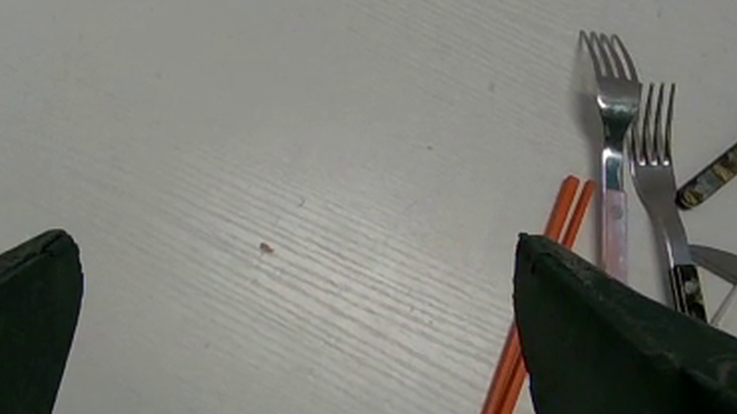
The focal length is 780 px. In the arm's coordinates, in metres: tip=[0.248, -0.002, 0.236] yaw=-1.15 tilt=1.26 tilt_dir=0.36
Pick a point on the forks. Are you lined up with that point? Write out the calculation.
Forks: at (614, 96)
Spot straight below the gripper: (228, 374)
Error right in the image ≈ 0.201 m
Error up in the image ≈ 0.147 m
Image right, in the arm's axes = (cos(yaw), sin(yaw)) = (cos(-1.15), sin(-1.15)) = (0.408, -0.913)
Image up, in the arm's axes = (-sin(yaw), cos(yaw)) = (0.913, 0.408)
Move = error right * image right + error up * image up = 0.201 * (0.408, -0.913) + 0.147 * (0.913, 0.408) = (0.216, -0.124) m
Target = tip + move = (0.248, -0.002) + (0.216, -0.124) = (0.464, -0.126) m
Length of the move = sqrt(0.216^2 + (-0.124)^2) = 0.249 m
Lined up (within 0.02 m)? 0.249 >= 0.02, so no
